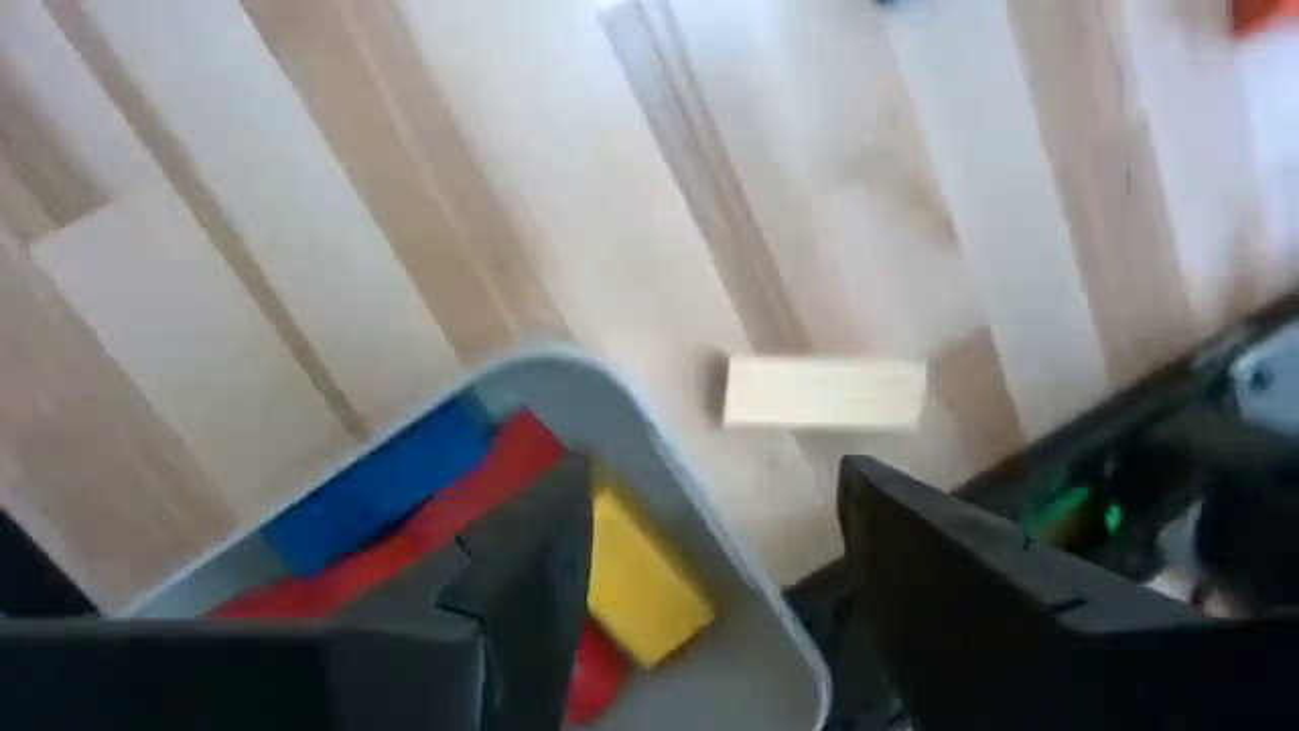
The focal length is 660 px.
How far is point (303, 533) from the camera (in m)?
0.201
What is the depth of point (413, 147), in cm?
20.1
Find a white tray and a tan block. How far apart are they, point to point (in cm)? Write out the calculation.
White tray: at (670, 468), depth ≈ 24.2 cm
Tan block: at (825, 390), depth ≈ 23.6 cm
Gap across the image ≈ 6.2 cm
Depth gap = 24.2 - 23.6 = 0.6 cm
Straight-line distance = √(gap across the image² + depth gap²) = √(6.2² + 0.6²) = 6.2 cm
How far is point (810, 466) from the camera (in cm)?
25.7
